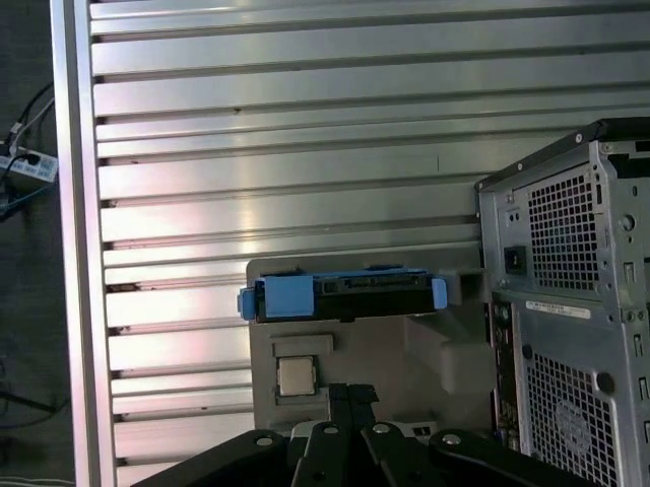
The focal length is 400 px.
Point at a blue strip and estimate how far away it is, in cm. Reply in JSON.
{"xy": [287, 294], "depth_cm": 21.8}
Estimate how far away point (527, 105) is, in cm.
39.2
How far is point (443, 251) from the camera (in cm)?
37.9
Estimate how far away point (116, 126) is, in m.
0.382
